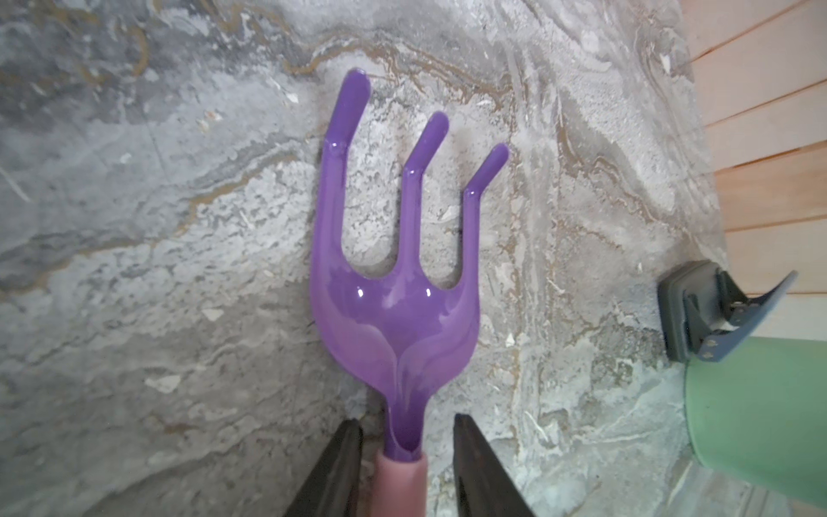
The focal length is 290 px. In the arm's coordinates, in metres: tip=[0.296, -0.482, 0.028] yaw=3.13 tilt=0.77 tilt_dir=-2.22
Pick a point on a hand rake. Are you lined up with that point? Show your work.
Hand rake: pixel (398, 321)
Going straight down, the gripper lands at: (406, 428)
Gap right in the picture ≈ 0.001 m
Gap up in the picture ≈ 0.032 m
Picture right, in the arm's axes = (cos(yaw), sin(yaw)) = (cos(3.13), sin(3.13)) = (-1.000, 0.012)
Picture up, in the arm's axes = (-sin(yaw), cos(yaw)) = (-0.012, -1.000)
Move = gap right × picture right + gap up × picture up = 0.001 × (-1.000, 0.012) + 0.032 × (-0.012, -1.000) = (-0.001, -0.032) m
New position = tip + move = (0.296, -0.482) + (-0.001, -0.032) = (0.295, -0.514) m
Distance to move = √((-0.001)² + (-0.032)²) = 0.032 m
Lined up (within 0.02 m)? 0.032 ≥ 0.02, so no
